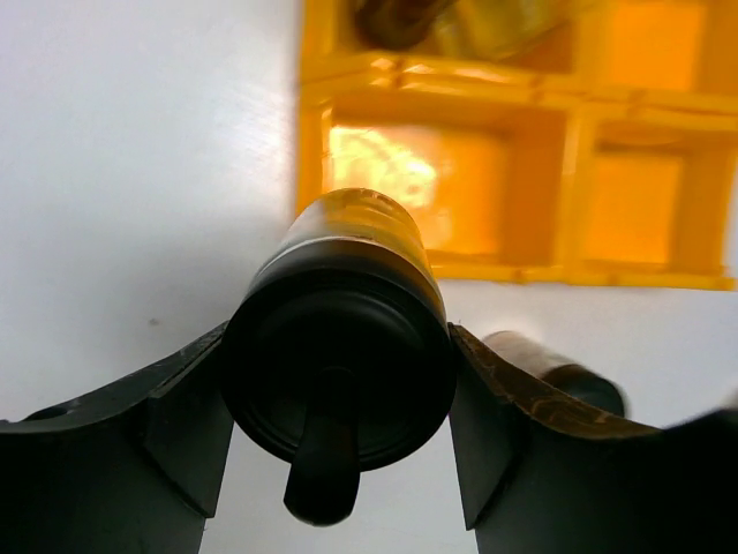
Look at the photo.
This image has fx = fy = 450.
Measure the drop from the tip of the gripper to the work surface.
20.2 centimeters
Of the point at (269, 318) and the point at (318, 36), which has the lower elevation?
The point at (318, 36)
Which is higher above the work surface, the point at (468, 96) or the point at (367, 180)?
The point at (468, 96)
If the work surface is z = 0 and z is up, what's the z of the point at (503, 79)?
7.9 centimeters
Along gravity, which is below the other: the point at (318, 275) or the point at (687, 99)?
The point at (687, 99)
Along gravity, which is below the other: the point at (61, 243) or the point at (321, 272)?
The point at (61, 243)
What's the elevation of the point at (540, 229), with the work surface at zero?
5.9 centimeters
